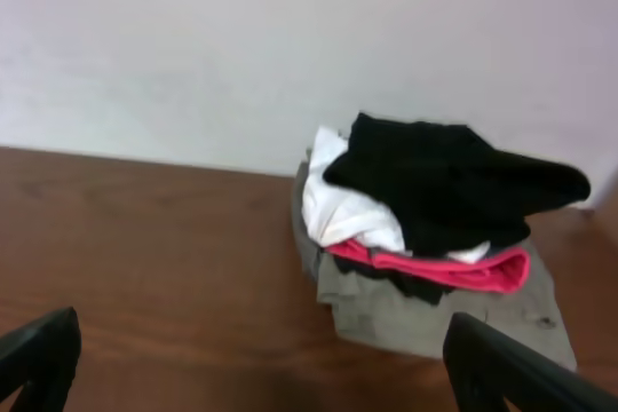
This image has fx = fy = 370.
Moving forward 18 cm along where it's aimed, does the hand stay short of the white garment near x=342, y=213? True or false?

True.

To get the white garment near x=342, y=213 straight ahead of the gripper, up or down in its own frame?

down

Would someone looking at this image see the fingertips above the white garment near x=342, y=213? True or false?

False.

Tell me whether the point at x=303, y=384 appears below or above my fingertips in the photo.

Below.

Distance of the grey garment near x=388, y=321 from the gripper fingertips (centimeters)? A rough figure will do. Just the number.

32

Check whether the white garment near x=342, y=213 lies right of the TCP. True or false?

True.

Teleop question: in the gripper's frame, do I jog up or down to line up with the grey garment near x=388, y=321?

down

